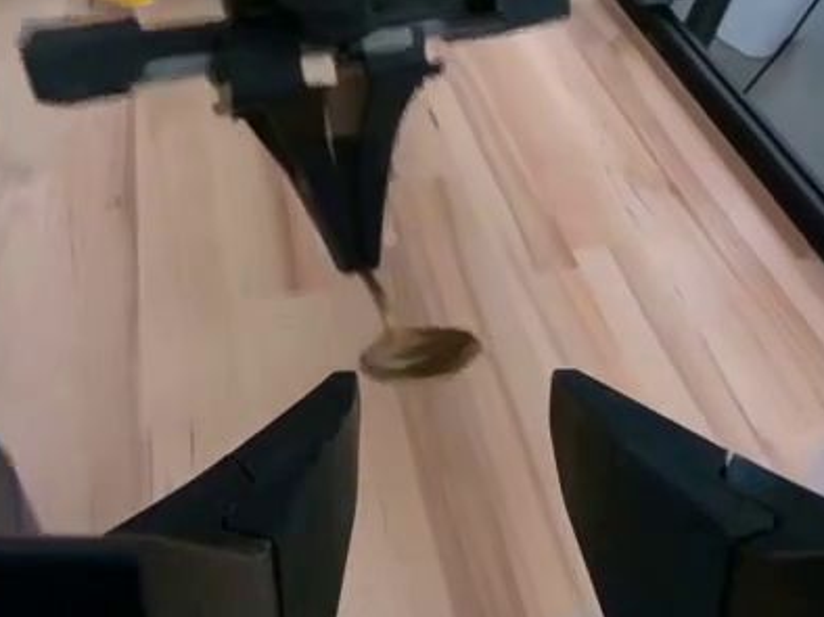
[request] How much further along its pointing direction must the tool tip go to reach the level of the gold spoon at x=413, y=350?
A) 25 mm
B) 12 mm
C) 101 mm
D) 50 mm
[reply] C
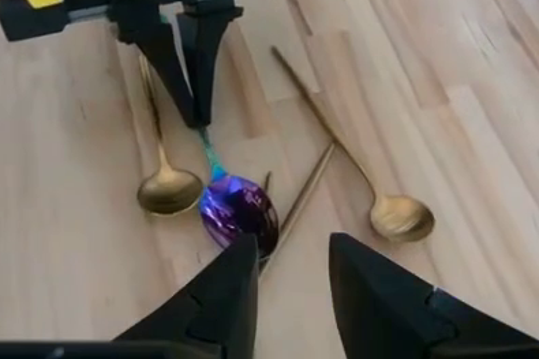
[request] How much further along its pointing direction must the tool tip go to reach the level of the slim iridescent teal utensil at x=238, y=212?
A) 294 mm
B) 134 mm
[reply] B
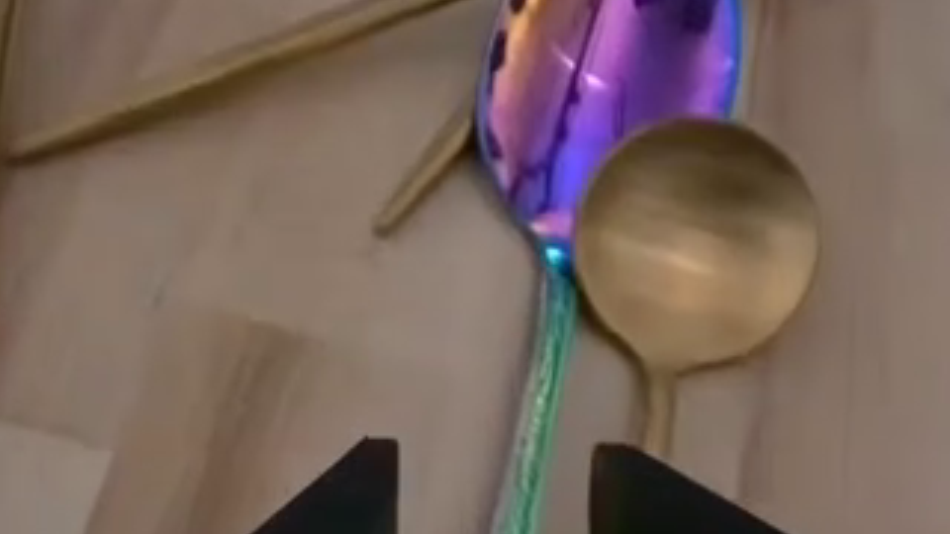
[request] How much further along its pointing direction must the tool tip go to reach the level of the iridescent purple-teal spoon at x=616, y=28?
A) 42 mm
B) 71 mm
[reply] B
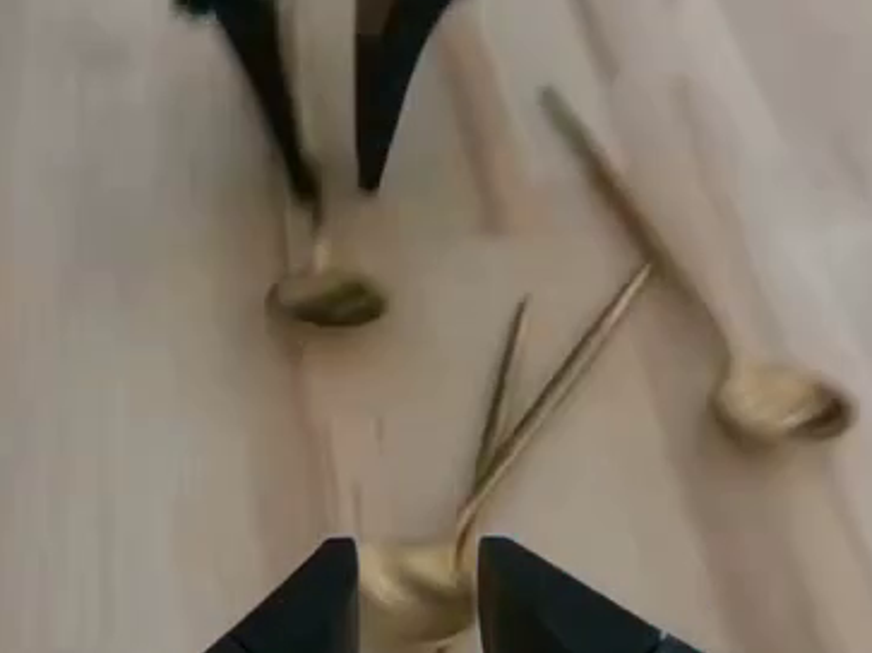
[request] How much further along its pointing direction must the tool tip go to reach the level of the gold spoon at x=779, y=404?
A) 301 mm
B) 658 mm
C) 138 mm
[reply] C
